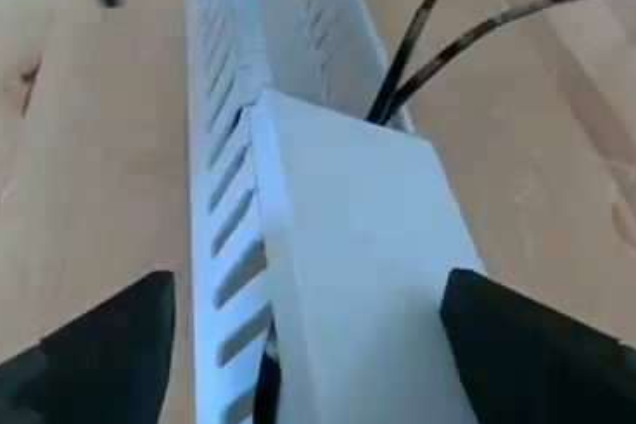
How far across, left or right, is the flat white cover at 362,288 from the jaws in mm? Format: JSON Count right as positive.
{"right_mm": 8}
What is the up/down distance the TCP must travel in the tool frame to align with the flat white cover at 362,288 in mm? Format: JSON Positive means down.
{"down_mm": -7}
